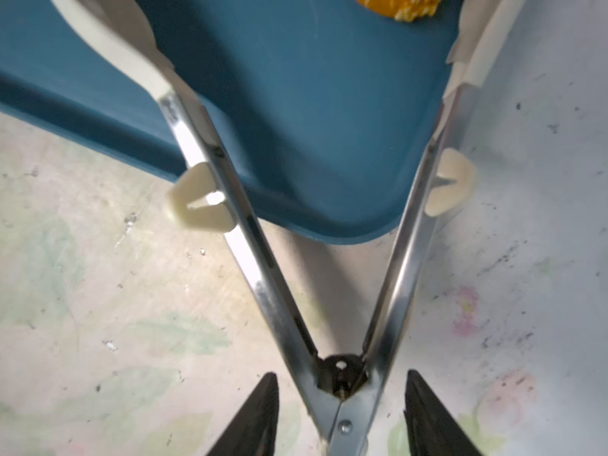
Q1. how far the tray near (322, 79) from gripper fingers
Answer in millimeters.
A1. 109

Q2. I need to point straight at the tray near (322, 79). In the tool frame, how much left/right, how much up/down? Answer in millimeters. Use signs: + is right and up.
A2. [-4, 94]

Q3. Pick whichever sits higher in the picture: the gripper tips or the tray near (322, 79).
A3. the tray near (322, 79)

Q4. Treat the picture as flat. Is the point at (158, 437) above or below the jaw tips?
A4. below

